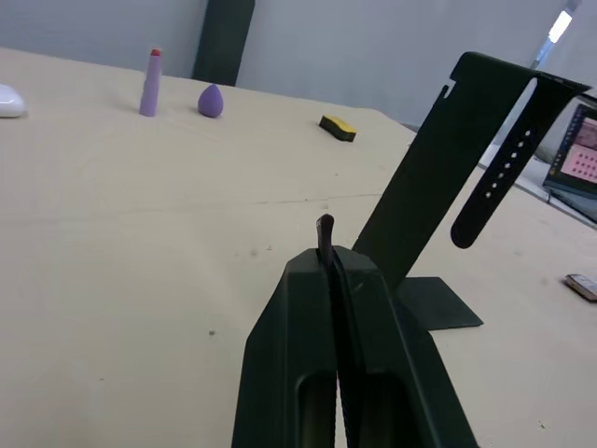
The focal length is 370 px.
What's the distance from my viewpoint to the point at (416,289)?
A. 63.5 centimeters
B. 43.8 centimeters
C. 91.9 centimeters
D. 30.3 centimeters
D
Pick the nearer of the point at (366,269) and the point at (585,242).
A. the point at (585,242)
B. the point at (366,269)
B
What distance is the point at (274,247) from the camera at?
A. 52.3 centimeters
B. 29.2 centimeters
B
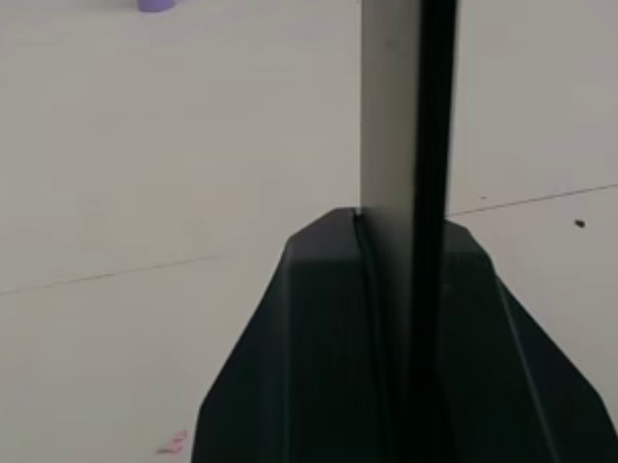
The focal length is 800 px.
What's the distance from my viewpoint to the point at (82,392)?
A. 7.6 centimeters
B. 19.5 centimeters
C. 4.7 centimeters
D. 12.1 centimeters
B
Pick the nearer of the point at (127,269) and the point at (90,181).
A. the point at (127,269)
B. the point at (90,181)
A
What distance is the point at (183,287) from the camera at?
A. 12.7 centimeters
B. 22.4 centimeters
B
